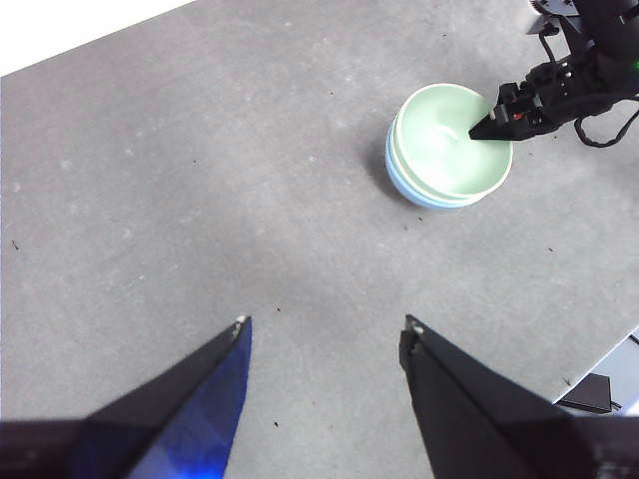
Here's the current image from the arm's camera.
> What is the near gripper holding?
Nothing; its jaws are open and empty.
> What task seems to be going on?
A robot arm is stacking or unstacking bowls on a grey table.
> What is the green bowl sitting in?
A blue bowl.
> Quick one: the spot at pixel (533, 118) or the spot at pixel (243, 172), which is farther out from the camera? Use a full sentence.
For the spot at pixel (243, 172) versus the spot at pixel (533, 118), the deeper object is the spot at pixel (243, 172).
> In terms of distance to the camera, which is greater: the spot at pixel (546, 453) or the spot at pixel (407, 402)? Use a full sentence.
For the spot at pixel (546, 453) versus the spot at pixel (407, 402), the deeper object is the spot at pixel (407, 402).
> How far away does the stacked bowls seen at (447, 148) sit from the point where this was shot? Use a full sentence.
The depth at the stacked bowls seen at (447, 148) is 57 cm.
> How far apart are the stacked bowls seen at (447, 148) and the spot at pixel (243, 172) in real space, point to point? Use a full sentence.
Going straight from the stacked bowls seen at (447, 148) to the spot at pixel (243, 172) covers 27 cm.
